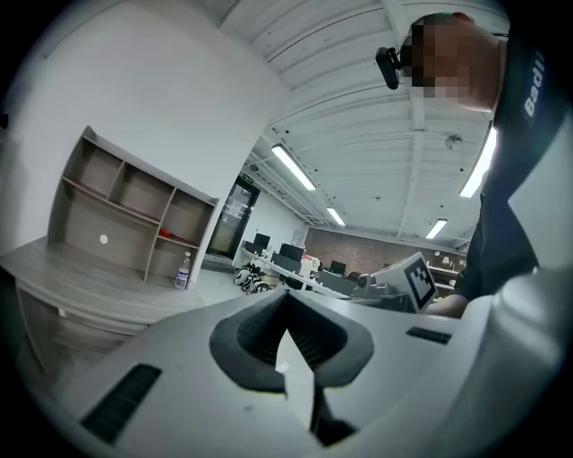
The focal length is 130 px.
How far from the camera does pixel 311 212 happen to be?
4614mm

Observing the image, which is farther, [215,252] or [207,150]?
[215,252]

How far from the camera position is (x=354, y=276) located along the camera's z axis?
8.183 ft

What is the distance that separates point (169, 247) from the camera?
683 mm

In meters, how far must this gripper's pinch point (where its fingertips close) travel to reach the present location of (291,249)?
2.870

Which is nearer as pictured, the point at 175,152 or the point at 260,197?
the point at 175,152

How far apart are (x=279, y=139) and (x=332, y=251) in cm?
418.5

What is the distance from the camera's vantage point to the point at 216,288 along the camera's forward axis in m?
2.249

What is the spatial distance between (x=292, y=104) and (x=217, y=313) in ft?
7.178

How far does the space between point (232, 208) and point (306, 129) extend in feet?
9.101

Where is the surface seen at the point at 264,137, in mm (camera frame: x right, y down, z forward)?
(-335, -1403, 1860)

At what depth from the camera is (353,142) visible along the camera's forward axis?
171.2 cm

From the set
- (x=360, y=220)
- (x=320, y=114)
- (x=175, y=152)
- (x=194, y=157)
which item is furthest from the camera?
(x=360, y=220)

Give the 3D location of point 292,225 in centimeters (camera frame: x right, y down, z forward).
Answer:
(23.8, -5.9, 519.8)

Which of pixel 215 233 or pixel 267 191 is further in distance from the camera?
pixel 267 191

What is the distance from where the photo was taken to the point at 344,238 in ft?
16.003

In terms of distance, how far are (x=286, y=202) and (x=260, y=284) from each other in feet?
9.454

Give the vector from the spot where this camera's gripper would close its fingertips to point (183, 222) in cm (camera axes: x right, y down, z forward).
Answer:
(-64.9, -8.5, 62.2)

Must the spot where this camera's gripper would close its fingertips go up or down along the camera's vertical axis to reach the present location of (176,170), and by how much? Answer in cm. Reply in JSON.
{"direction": "up", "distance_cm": 39.3}

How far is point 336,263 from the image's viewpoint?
469.2 cm

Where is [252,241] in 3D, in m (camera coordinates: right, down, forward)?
(-1.069, 0.471, 4.264)

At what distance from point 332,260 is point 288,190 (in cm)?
307.3

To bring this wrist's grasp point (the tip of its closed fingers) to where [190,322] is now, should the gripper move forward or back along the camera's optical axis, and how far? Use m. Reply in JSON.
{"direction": "back", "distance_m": 0.057}

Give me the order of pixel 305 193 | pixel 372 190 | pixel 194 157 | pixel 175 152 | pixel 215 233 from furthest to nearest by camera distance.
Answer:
pixel 305 193
pixel 215 233
pixel 372 190
pixel 194 157
pixel 175 152

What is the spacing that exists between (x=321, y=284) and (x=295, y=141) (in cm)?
252.1

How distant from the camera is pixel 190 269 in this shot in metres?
0.690

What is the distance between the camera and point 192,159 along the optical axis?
0.696 metres
